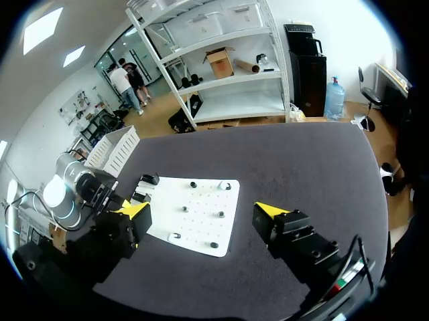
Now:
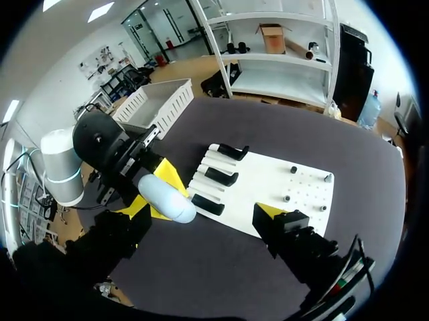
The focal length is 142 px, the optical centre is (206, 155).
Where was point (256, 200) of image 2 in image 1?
[165, 213]
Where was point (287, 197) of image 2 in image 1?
[186, 208]
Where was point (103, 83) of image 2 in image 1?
[82, 128]
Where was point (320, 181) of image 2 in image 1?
[220, 190]
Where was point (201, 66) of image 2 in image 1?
[171, 102]
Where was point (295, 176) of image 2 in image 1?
[196, 189]
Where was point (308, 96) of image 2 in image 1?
[267, 108]
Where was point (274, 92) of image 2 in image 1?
[233, 114]
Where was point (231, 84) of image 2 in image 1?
[193, 116]
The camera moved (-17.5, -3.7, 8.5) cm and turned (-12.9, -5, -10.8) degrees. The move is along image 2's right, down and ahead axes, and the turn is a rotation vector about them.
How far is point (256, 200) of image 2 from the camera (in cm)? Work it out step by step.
In image 1: (165, 213)
Lens distortion: too large to triangulate
Estimated depth ≈ 23.9 cm
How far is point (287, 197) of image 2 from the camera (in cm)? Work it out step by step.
In image 1: (186, 208)
Lens distortion: too large to triangulate
Estimated depth ≈ 21.3 cm
